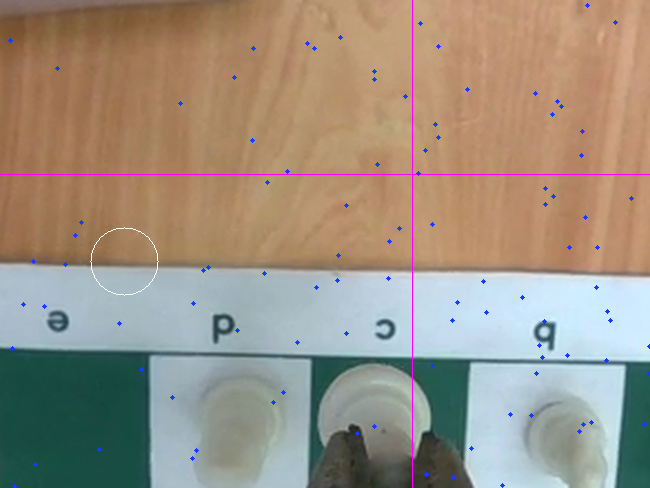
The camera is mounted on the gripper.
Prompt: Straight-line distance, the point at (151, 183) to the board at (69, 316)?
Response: 36 mm

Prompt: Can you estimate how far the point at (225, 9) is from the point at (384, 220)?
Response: 58 mm

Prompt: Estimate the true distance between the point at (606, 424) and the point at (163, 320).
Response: 107 mm

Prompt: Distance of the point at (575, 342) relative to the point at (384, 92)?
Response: 73 mm

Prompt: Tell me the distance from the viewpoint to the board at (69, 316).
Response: 224 mm

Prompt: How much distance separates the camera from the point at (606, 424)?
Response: 223 mm

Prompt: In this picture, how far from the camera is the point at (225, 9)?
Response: 219 mm

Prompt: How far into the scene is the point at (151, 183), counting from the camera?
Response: 222 mm

